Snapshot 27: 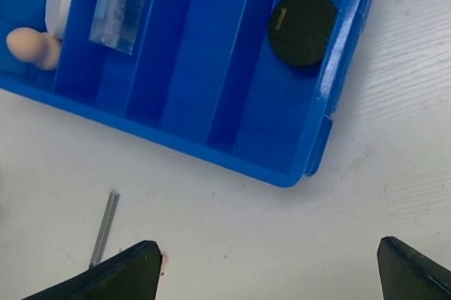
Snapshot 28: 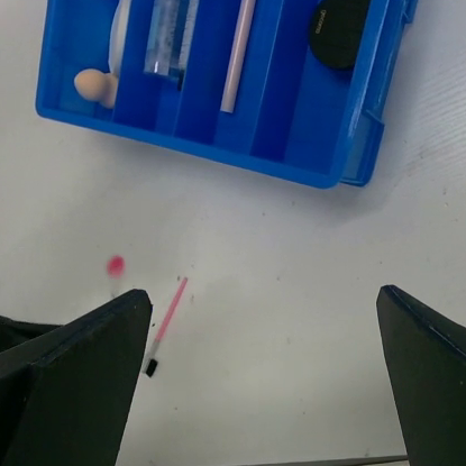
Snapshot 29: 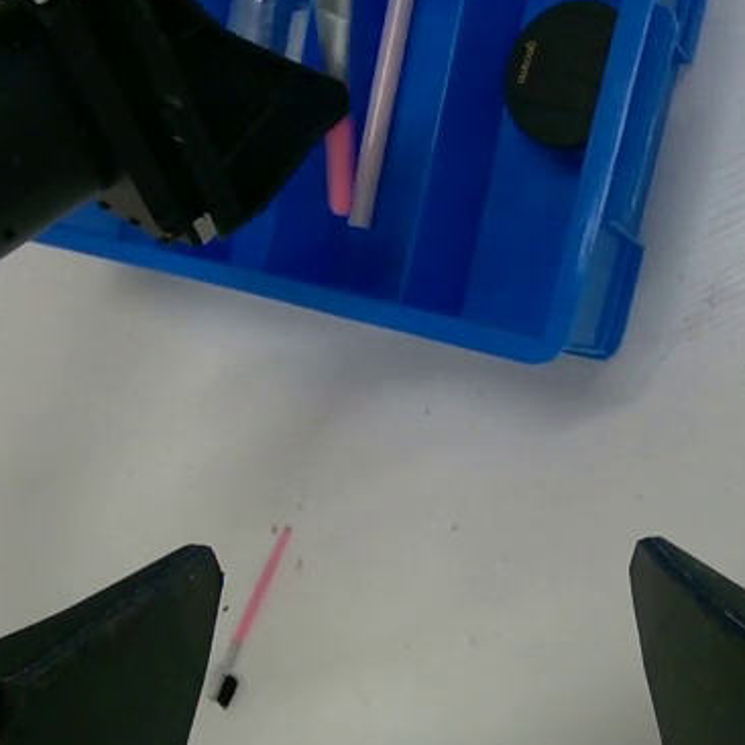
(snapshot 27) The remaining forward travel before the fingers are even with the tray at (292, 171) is 13 cm.
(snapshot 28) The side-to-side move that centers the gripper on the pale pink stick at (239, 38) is 3 cm to the left.
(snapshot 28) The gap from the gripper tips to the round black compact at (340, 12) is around 28 cm.
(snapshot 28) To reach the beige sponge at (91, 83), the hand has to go left.
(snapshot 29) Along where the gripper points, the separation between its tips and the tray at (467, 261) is 25 cm.
